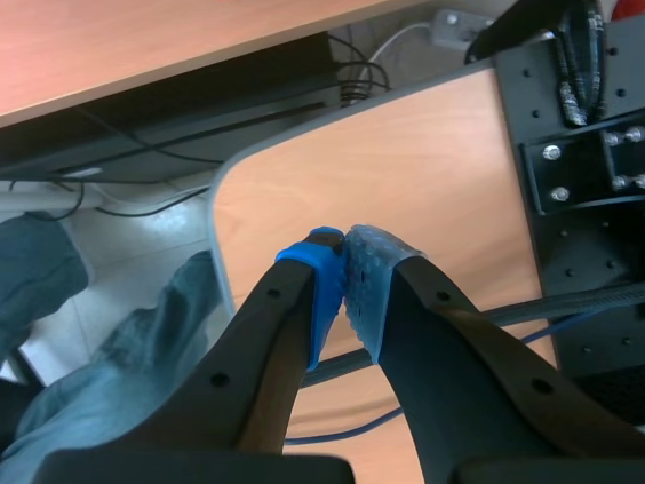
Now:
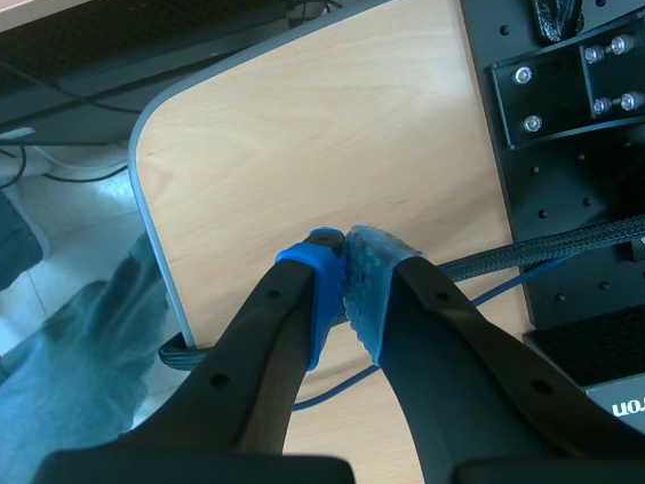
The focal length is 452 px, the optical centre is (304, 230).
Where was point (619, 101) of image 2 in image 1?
[637, 179]
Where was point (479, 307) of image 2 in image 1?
hidden
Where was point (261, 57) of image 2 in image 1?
[325, 128]
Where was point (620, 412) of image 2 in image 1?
hidden
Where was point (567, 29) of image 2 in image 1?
[591, 115]
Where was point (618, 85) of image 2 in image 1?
[635, 166]
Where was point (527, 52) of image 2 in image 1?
[556, 133]
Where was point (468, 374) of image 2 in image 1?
on the gripper
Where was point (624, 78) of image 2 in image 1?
[641, 160]
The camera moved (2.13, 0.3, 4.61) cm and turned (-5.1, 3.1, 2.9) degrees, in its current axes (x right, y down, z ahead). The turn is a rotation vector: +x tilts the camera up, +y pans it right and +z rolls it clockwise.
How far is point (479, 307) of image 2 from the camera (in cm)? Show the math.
Match in image 1: hidden, so can't triangulate
Depth by eye ≈ 31.6 cm
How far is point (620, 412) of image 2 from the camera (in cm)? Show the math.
Match in image 1: hidden, so can't triangulate
Depth by eye ≈ 24.6 cm
